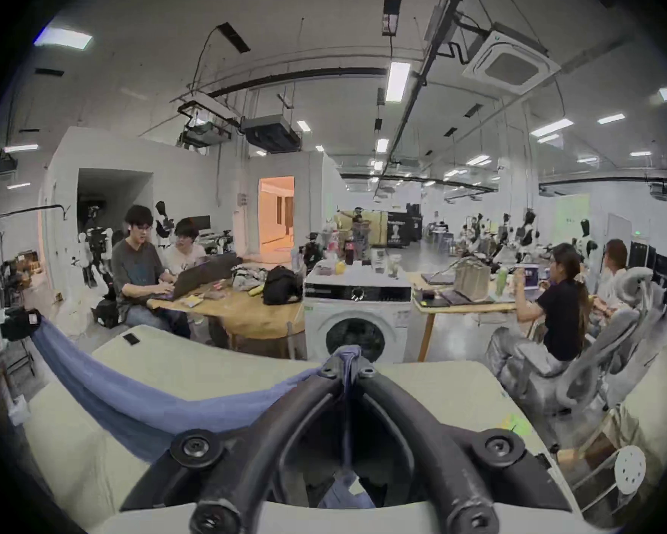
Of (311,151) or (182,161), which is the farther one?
(311,151)

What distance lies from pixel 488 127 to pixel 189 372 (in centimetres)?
787.8

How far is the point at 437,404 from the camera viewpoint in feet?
1.970

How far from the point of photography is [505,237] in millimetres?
3706

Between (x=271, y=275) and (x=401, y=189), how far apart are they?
265.93 inches

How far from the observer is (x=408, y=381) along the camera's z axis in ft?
2.453

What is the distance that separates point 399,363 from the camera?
86.7 centimetres

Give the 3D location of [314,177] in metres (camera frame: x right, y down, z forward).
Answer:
(-0.560, -2.507, 5.703)

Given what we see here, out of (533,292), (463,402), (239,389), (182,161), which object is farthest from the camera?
(182,161)

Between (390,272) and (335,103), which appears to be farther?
(335,103)

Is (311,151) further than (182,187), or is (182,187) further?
(311,151)

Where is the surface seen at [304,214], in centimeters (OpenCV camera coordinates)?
(-82.2, -147.3, 587.8)

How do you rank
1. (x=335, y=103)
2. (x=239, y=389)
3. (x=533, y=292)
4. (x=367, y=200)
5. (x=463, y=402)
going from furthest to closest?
(x=367, y=200), (x=335, y=103), (x=533, y=292), (x=239, y=389), (x=463, y=402)

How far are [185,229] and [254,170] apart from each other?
504.4 cm

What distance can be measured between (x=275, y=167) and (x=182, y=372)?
6.038 meters

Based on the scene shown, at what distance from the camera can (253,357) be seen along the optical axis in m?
0.908

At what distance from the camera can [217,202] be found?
5.382 metres

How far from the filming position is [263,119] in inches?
158.94

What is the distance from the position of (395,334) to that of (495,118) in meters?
6.911

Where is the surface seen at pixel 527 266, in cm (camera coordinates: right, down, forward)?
(144.3, 0.0, 116.5)

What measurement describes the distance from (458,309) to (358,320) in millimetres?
553

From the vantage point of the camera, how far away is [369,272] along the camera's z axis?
4.122 feet

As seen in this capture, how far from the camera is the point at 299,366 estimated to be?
0.866m
